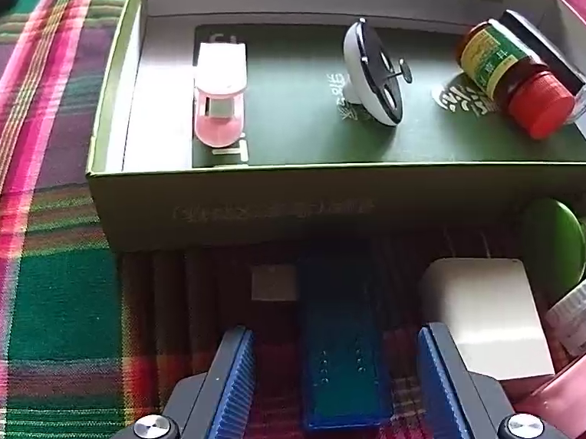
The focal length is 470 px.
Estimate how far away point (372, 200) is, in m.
0.136
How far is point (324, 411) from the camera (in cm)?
10.8
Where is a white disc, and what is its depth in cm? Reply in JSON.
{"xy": [373, 70], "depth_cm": 17.1}
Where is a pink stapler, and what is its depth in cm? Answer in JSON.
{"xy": [220, 93], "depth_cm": 14.8}
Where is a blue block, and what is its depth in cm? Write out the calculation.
Location: (339, 307)
Edges: (299, 338), (381, 331)
Apparent span = sqrt((381 - 299)^2 + (338 - 331)^2) = 82 px
Actual span ≈ 2.2 cm
Distance from the camera = focal length * actual span / apparent span = 470 * 2.2 / 82 = 12.6 cm
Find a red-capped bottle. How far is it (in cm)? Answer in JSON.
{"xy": [519, 73], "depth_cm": 19.1}
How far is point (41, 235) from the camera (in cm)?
13.6
